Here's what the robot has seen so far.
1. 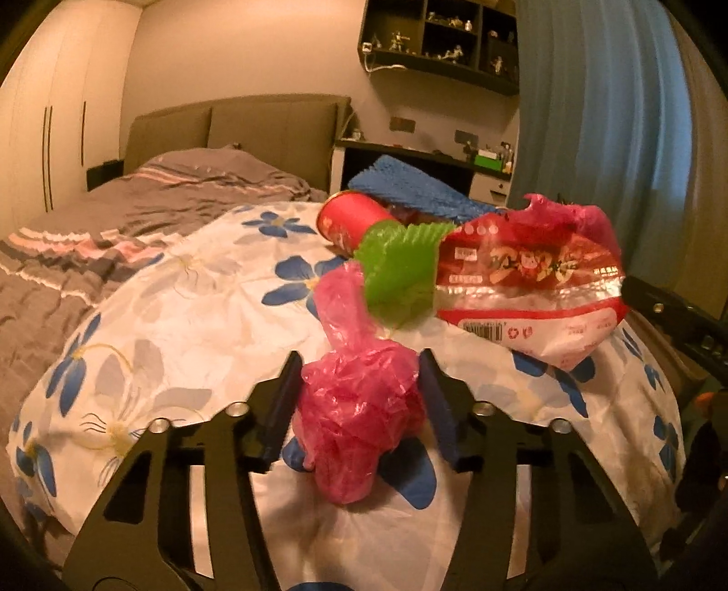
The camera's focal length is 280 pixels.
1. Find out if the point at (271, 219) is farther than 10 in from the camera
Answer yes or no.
yes
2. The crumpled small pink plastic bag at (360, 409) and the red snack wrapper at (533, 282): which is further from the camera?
the red snack wrapper
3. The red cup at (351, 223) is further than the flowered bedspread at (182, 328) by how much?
3.3 in
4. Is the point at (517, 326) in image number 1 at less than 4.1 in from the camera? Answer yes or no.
no
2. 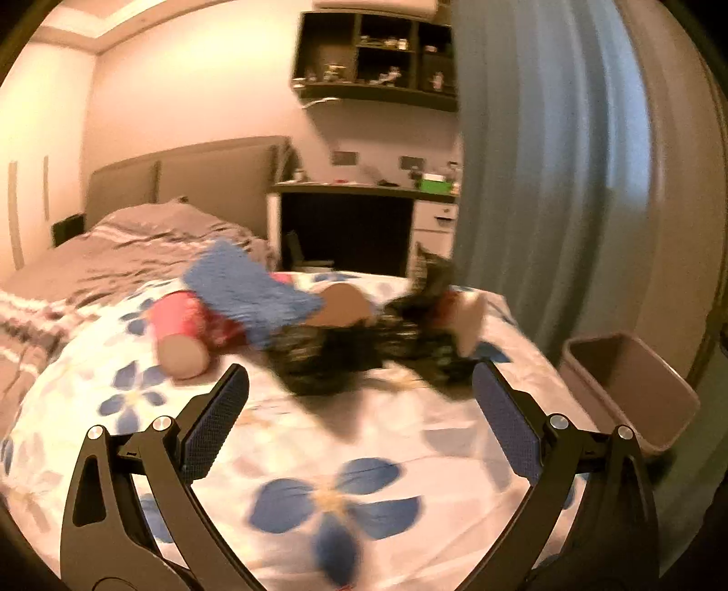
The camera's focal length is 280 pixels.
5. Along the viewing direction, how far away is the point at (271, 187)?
48.3 in
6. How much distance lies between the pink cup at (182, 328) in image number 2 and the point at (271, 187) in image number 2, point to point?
46.4 in
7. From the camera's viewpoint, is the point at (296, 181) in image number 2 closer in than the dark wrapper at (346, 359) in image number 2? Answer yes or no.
no
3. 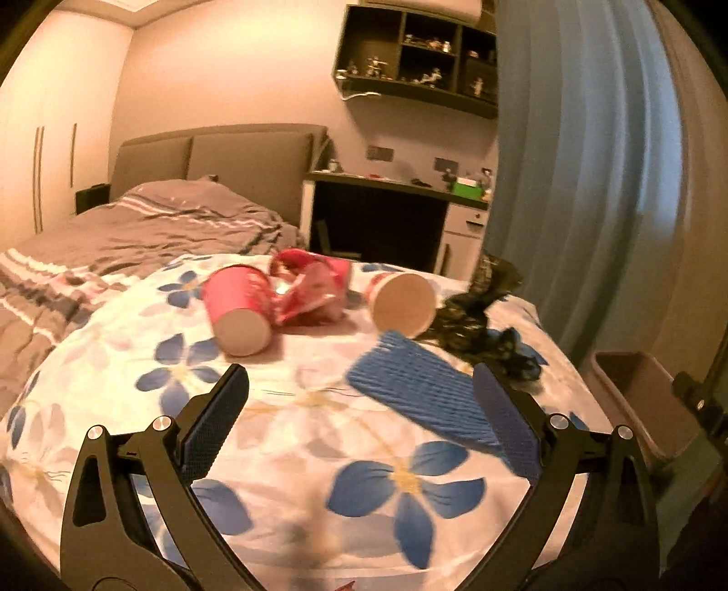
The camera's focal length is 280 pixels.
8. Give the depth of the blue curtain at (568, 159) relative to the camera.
25.0 in
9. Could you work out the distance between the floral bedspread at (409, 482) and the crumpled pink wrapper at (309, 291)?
7.7 in
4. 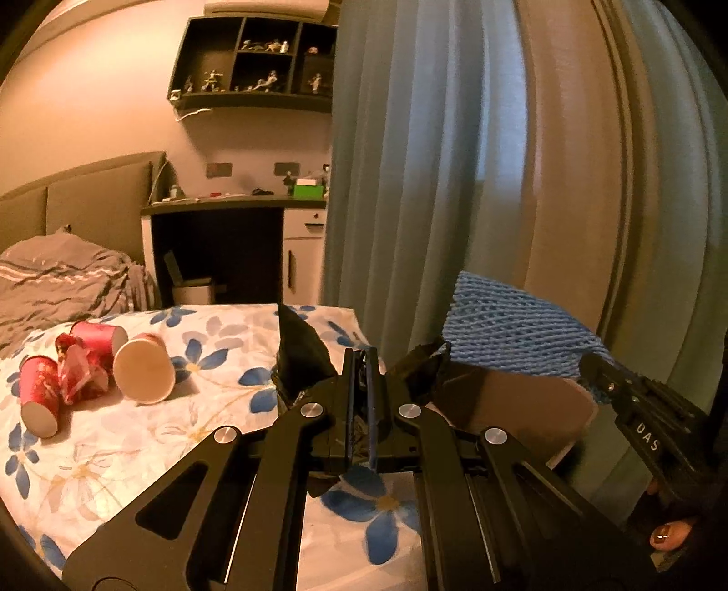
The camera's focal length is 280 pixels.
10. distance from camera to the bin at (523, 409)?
15.2 in
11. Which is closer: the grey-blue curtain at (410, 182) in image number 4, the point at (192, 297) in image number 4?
the grey-blue curtain at (410, 182) in image number 4
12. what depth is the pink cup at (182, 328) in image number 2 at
8.2 in
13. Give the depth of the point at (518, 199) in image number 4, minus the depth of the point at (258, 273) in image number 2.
9.7 in
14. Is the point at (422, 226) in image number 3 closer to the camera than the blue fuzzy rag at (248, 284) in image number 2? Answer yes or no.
no
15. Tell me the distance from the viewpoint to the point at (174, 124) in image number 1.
55.9 in
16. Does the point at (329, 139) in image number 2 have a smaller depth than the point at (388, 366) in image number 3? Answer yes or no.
no
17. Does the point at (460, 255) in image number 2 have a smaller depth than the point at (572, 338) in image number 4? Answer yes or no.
no
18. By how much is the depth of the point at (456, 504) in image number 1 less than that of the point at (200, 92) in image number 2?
50.4 in
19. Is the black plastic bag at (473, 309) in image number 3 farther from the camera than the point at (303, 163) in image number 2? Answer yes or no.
no
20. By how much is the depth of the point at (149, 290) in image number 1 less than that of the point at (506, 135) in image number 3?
33.8 in
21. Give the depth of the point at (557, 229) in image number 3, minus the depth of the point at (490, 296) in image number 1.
21.5 in
